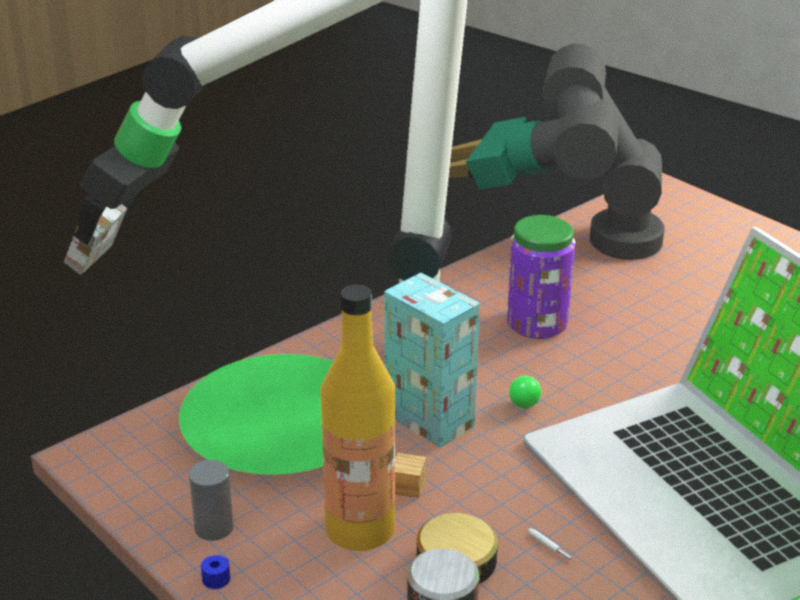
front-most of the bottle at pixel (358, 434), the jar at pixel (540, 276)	the bottle
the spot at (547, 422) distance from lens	157 centimetres
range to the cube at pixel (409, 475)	144 centimetres
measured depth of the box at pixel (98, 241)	168 centimetres
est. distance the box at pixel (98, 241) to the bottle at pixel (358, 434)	56 centimetres
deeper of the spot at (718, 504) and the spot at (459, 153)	the spot at (459, 153)
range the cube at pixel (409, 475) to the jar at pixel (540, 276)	37 centimetres
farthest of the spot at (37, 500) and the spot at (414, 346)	the spot at (37, 500)
